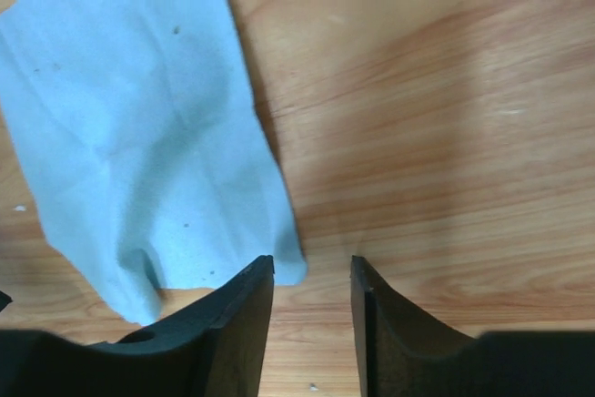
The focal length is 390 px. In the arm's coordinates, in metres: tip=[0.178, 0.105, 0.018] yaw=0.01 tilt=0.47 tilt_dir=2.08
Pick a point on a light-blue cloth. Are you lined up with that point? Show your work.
Light-blue cloth: pixel (119, 79)
Where the gripper would land: (315, 258)
Gap right in the image ≈ -0.069 m
Gap up in the image ≈ 0.066 m
Image right, in the arm's axes = (cos(yaw), sin(yaw)) = (cos(0.01), sin(0.01)) = (1.000, 0.010)
Image up, in the arm's axes = (-sin(yaw), cos(yaw)) = (-0.010, 1.000)
Move = gap right · image right + gap up · image up = -0.069 · (1.000, 0.010) + 0.066 · (-0.010, 1.000) = (-0.070, 0.065) m
Goal = tip + move = (0.178, 0.105) + (-0.070, 0.065) = (0.108, 0.170) m
Distance to move = √((-0.070)² + 0.065²) = 0.096 m
Lined up (within 0.02 m)? 0.096 ≥ 0.02, so no
